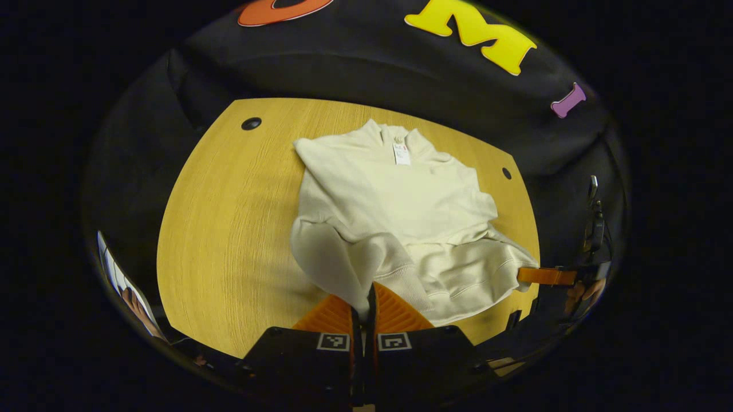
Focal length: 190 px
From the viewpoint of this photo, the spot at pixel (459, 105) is 31.7cm away.
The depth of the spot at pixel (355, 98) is 33.4cm.
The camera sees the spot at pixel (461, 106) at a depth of 31.9cm.
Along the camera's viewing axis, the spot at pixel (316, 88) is 30.0cm out.
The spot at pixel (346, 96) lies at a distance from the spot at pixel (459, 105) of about 26.1cm.
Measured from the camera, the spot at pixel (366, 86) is 30.0cm away.
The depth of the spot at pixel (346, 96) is 32.8cm.
